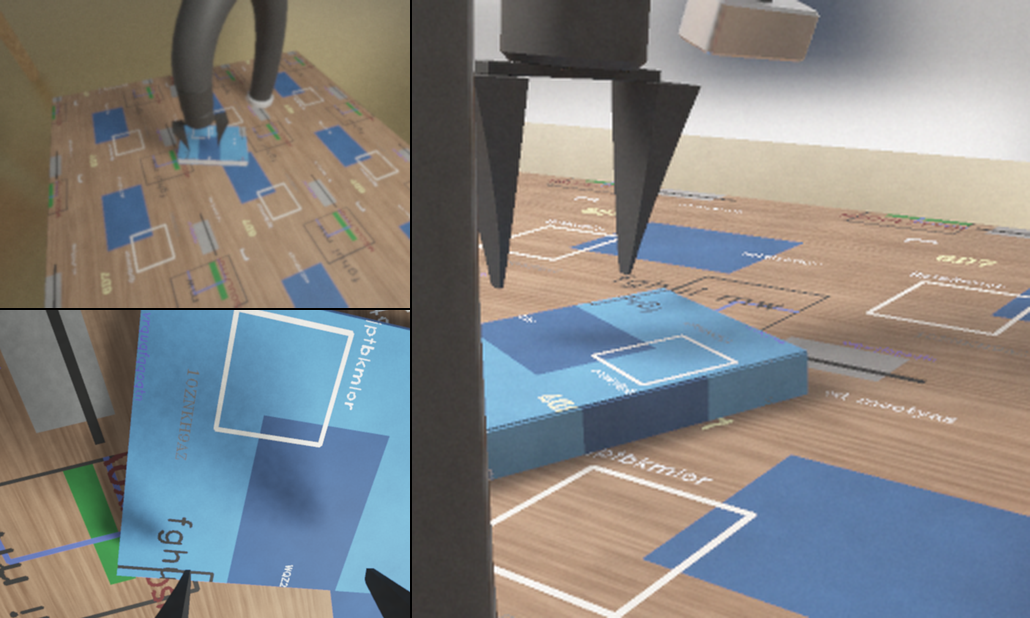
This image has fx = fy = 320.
For this image, determine the depth of the book at x=287, y=448. 0.138 meters
quick check: point x=181, y=380 or point x=362, y=492 closer to cam? point x=181, y=380
Would you say point x=89, y=617 is behind point x=322, y=507, depth-wise, from the camera's view? (Y/N) Y
How far is point x=124, y=368 from where the picture was taken? 0.143 meters
So is point x=20, y=421 further from the camera than 0.09 meters, would you say? (Y/N) Y
Checking: how far is point x=73, y=575 from my camera right now? 0.173 meters
